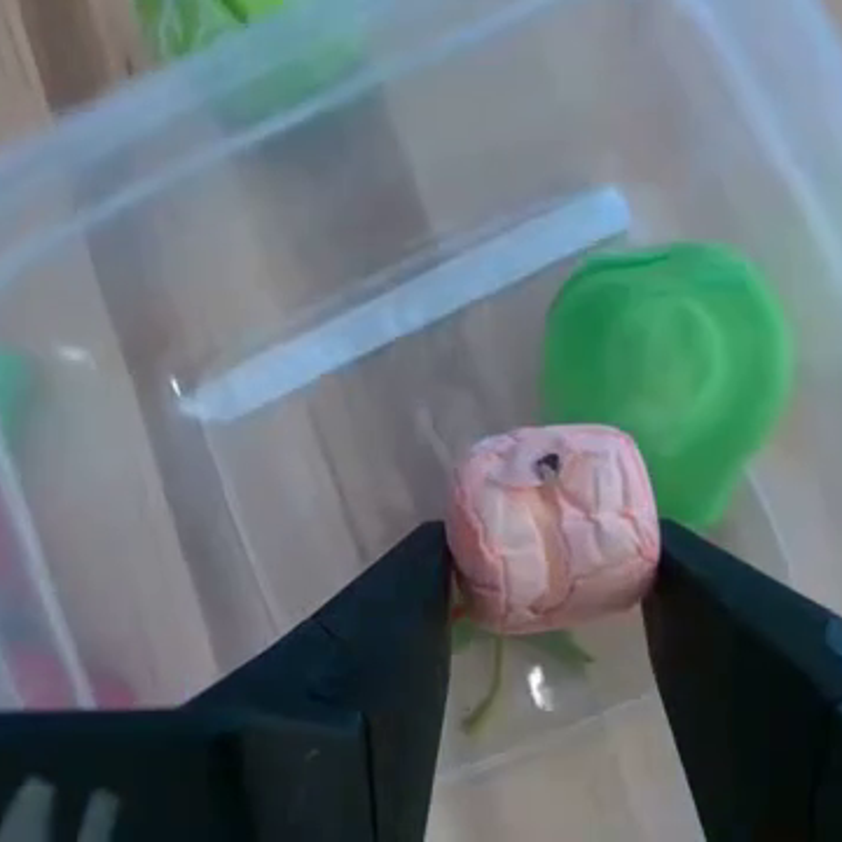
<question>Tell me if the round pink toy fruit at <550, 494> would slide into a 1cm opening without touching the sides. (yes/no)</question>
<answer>No.</answer>
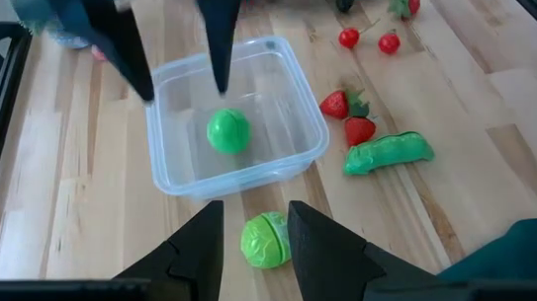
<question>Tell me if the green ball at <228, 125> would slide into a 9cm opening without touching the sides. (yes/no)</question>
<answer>Yes.</answer>
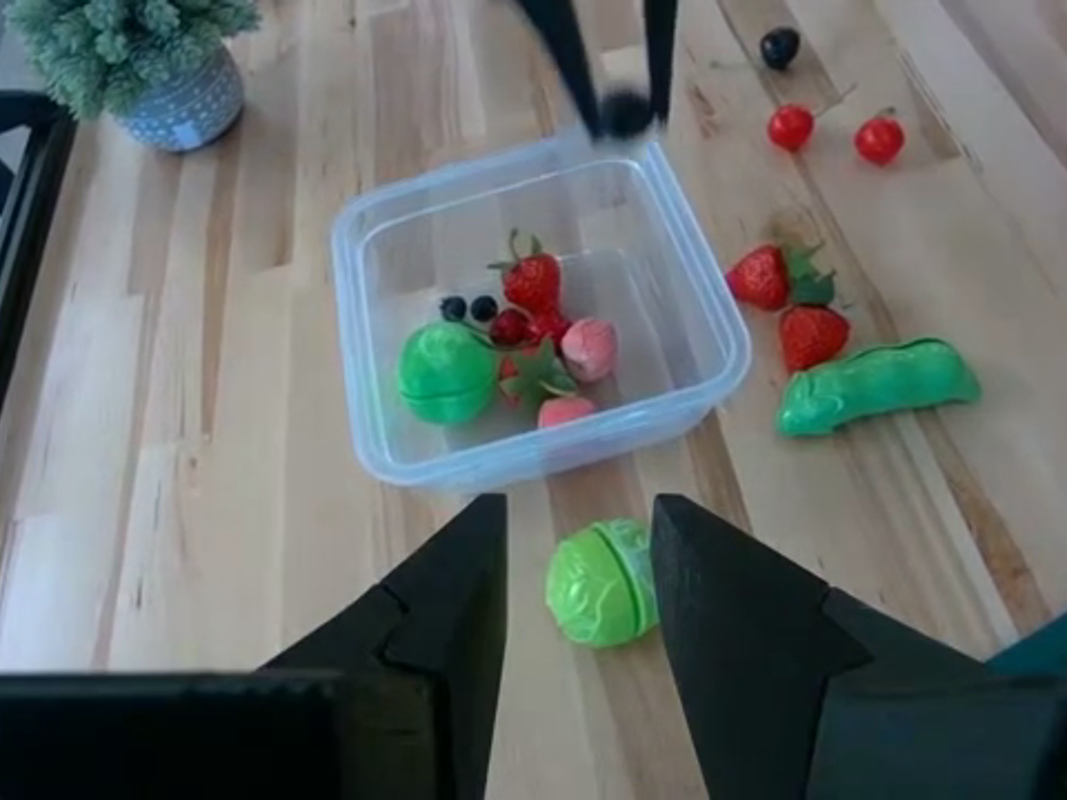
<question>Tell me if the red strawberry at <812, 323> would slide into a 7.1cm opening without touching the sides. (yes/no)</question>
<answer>Yes.</answer>
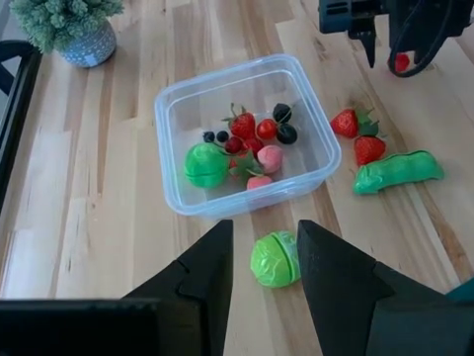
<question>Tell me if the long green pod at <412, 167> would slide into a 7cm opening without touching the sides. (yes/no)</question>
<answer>Yes.</answer>
